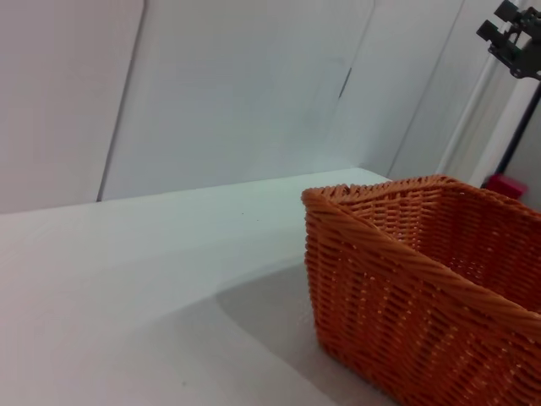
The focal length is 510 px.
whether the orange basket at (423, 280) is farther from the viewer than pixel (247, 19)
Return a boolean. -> False
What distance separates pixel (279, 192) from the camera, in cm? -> 77.4 cm
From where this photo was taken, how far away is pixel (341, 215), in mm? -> 361 mm
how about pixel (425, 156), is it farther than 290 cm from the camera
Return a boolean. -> False
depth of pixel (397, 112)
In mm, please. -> 1015 mm
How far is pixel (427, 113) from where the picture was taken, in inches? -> 44.9 in
